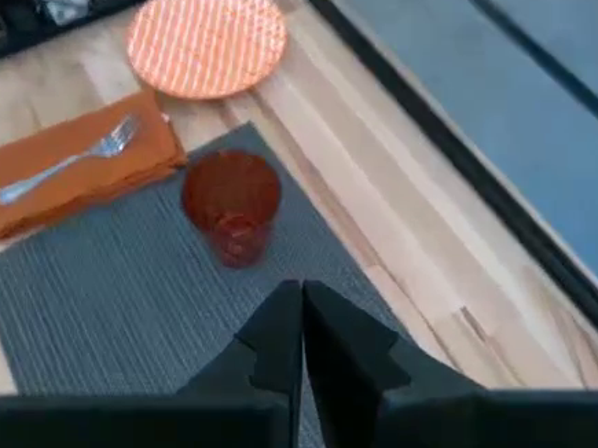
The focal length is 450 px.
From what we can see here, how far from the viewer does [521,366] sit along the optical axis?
45.7 centimetres

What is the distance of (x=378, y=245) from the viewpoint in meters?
0.499

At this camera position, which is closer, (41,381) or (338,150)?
(41,381)

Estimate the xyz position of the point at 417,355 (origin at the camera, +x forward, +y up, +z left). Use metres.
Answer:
(0.070, -0.020, -0.018)

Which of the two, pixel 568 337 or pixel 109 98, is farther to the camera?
pixel 109 98

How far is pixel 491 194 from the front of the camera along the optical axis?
522 mm

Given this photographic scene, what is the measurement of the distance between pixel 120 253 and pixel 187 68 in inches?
10.28

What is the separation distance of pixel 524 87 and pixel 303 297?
66.72 inches

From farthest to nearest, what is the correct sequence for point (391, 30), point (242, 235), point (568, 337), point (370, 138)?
point (391, 30) > point (370, 138) > point (568, 337) > point (242, 235)

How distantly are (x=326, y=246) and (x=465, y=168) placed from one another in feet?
0.624

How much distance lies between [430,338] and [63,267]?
0.393 m

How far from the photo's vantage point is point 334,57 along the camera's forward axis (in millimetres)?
606

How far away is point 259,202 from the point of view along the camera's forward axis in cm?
44.9

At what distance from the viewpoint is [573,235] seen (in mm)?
1326

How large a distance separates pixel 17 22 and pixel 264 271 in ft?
1.532

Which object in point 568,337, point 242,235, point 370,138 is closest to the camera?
point 242,235

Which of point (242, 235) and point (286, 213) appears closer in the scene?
point (242, 235)

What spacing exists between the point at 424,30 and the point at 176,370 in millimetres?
1570

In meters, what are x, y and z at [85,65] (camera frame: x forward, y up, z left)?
(0.580, 0.215, 0.288)

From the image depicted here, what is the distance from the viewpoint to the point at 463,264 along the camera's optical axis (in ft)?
1.626

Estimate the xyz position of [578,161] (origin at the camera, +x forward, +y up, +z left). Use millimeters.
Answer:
(1430, 192, -851)

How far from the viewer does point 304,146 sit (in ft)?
1.789

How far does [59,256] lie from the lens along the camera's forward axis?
1.535 feet
